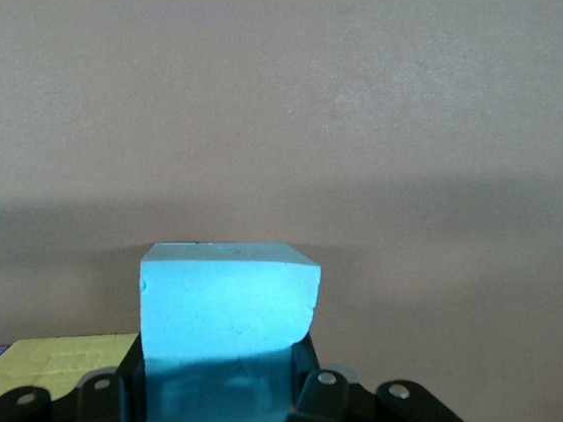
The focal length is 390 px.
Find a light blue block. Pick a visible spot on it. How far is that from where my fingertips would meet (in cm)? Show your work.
Where the fingertips would meet: at (224, 341), depth ≈ 16.4 cm
Light blue block: at (226, 308), depth ≈ 12.6 cm
Forward = object depth - fingertip depth = 12.6 - 16.4 = -3.8 cm
Right of the fingertips ≈ 0.3 cm
Down from the fingertips ≈ -2.4 cm
Distance = sqrt(forward^2 + right^2 + down^2) = sqrt((-3.8)^2 + 0.3^2 + (-2.4)^2) = 4.5 cm
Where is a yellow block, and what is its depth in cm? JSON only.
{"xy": [53, 363], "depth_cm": 17.0}
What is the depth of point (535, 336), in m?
0.205
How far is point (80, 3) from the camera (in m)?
0.174
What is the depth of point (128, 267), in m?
0.190
